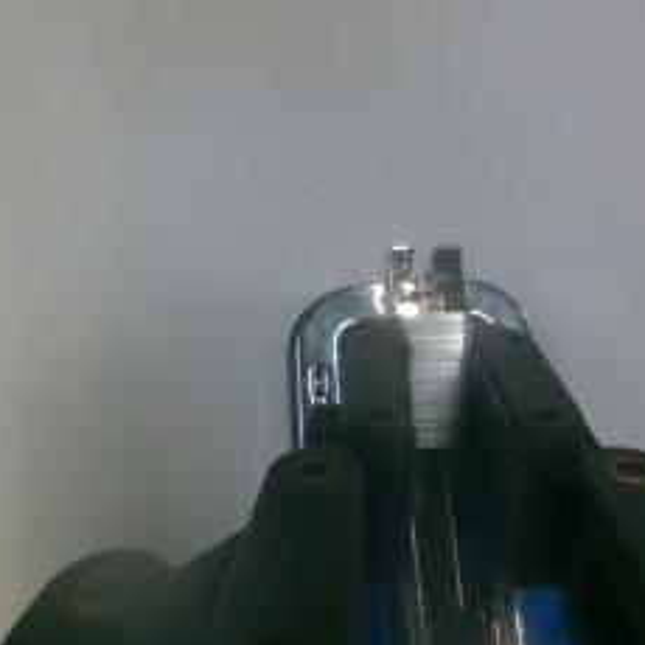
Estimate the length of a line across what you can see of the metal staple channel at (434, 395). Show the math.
Actual size ≈ 2.1 cm
Edge pixels: (434, 312), (434, 447)
Apparent size = 447 - 312 = 135 px
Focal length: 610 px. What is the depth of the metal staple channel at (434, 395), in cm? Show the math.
Distance = focal length · actual size / apparent size = 610 · 2.1 / 135 = 9.5 cm
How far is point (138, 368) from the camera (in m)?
0.147
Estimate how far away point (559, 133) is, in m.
0.176
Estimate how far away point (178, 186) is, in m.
0.165
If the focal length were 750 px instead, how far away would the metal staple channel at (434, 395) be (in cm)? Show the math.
Distance = focal length · actual size / apparent size = 750 · 2.1 / 135 = 11.7 cm
